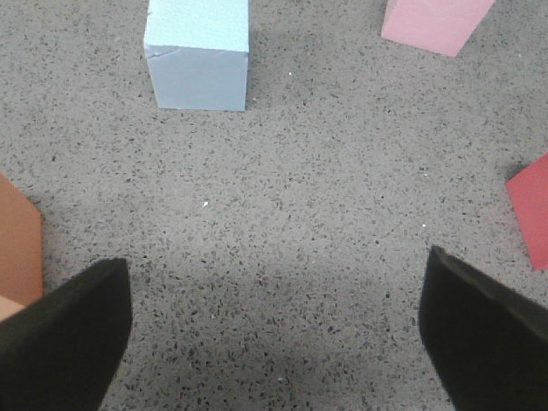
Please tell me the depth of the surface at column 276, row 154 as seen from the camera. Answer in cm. about 28.9 cm
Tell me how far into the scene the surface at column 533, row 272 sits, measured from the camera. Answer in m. about 0.276 m
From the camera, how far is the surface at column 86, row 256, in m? about 0.248 m
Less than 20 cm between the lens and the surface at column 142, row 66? no
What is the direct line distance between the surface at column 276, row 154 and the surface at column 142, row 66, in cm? about 11.7 cm
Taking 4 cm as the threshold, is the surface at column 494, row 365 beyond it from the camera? yes
